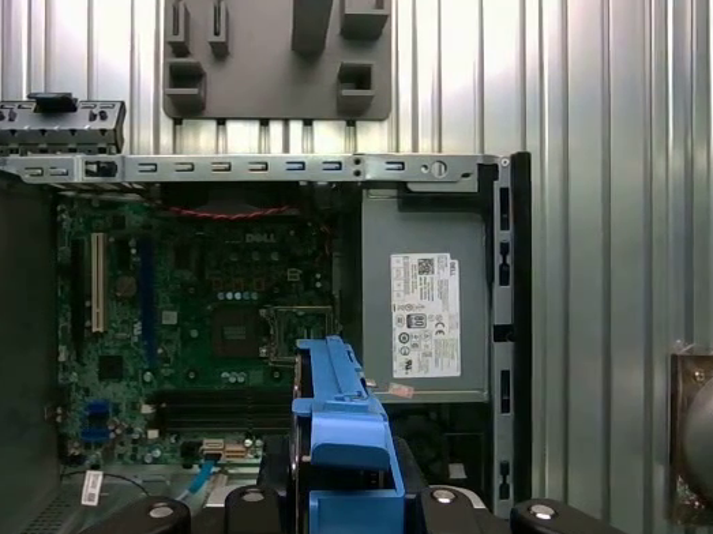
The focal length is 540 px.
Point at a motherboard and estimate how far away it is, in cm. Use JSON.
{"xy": [186, 307], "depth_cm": 47.2}
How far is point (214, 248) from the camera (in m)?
0.47
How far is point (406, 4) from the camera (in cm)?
49.6
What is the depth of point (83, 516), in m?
0.42
